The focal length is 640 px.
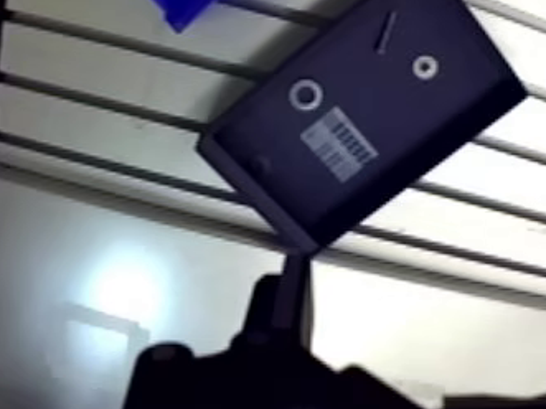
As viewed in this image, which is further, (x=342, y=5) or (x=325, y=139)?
(x=325, y=139)

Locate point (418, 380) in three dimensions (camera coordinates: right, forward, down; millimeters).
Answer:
(134, 569, 166)

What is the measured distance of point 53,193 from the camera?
1.612 ft

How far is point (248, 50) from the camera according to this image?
445 millimetres

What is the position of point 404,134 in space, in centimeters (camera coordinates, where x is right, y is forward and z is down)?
(9.8, 46.1, -5.2)

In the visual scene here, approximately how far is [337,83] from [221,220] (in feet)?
0.478

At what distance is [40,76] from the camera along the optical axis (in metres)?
0.461

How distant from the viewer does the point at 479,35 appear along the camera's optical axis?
419 millimetres

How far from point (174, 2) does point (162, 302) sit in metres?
0.255

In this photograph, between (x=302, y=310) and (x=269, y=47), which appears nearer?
(x=302, y=310)

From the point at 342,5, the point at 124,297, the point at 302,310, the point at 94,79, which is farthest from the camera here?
the point at 124,297

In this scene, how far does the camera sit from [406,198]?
1.619 feet

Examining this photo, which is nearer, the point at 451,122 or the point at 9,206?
the point at 451,122

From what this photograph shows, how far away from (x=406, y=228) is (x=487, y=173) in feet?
0.259

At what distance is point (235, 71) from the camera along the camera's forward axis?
45.9 centimetres

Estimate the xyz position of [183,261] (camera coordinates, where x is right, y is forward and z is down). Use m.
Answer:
(-0.073, 0.514, 0.046)

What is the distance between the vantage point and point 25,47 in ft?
1.477

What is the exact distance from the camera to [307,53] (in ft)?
1.383

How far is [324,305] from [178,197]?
15.3 cm

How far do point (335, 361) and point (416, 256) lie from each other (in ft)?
0.415

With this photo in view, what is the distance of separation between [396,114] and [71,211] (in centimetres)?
26.7

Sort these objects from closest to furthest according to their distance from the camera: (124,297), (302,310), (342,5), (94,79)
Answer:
(302,310), (342,5), (94,79), (124,297)

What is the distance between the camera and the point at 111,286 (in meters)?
0.528
